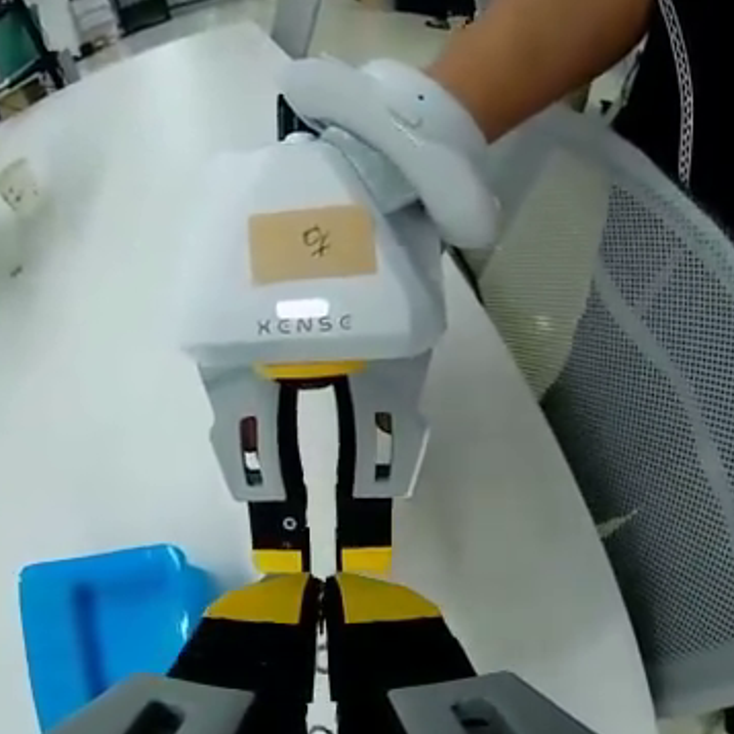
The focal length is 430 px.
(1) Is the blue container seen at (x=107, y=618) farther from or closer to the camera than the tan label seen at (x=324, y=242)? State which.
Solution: Farther.
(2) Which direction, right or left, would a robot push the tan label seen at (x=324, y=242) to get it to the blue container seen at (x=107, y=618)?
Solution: Left.
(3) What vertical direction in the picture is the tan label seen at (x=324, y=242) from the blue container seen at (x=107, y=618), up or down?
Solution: Up.
